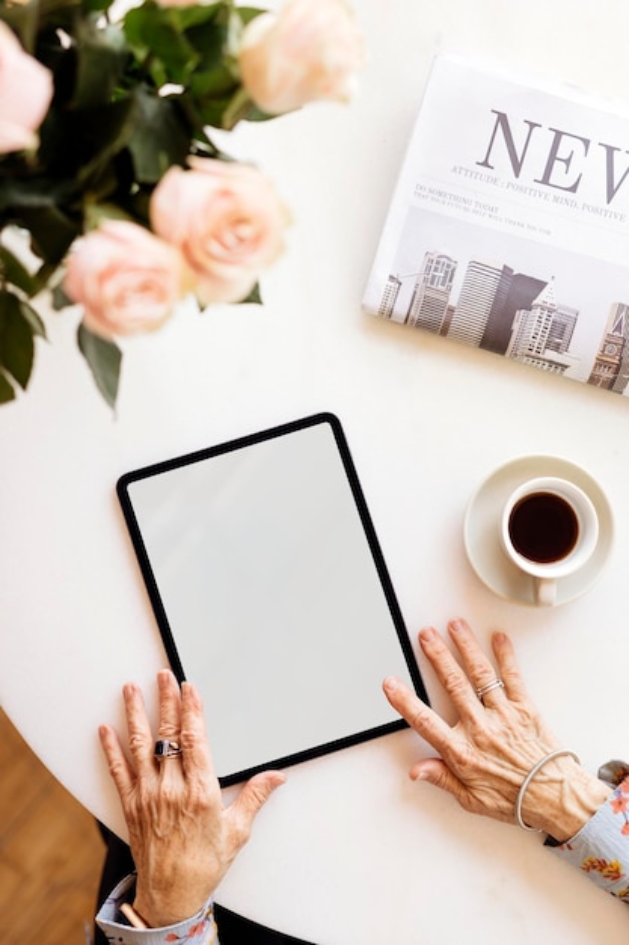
Can you tell how far the surface at (166,677) is from the camera? Answer in centimeters. A rough figure will do.
=> ~110 cm.
Can you tell how far the white saucer is from the camera? Answer in centimeters. A rough figure will do.
=> ~110 cm.
Can you tell how far the white coffee cup is from the camera? Answer in centimeters. A rough figure will do.
=> ~109 cm.
